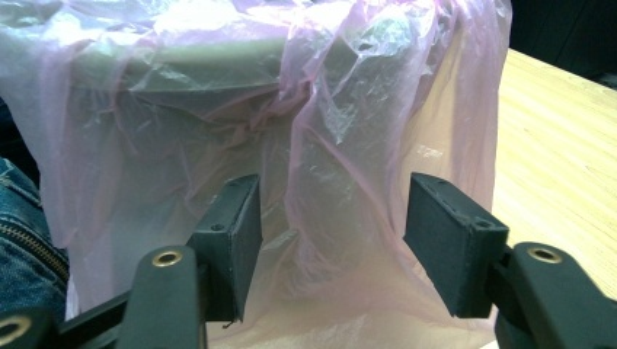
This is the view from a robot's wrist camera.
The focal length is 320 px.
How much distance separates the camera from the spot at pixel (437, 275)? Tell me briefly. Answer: Maybe 8.2cm.
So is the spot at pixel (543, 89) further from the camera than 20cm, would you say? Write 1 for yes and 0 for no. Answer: 1
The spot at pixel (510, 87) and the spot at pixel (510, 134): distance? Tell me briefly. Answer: Looks like 12.2cm.
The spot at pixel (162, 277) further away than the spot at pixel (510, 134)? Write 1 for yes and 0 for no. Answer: 0
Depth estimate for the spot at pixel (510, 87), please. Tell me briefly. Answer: Maybe 45.2cm.
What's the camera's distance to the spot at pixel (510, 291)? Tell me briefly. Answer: Looks like 6.4cm.
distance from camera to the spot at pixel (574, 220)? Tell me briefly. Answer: Estimated at 27.8cm.
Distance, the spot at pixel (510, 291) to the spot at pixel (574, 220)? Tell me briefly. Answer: Best guess: 28.9cm.
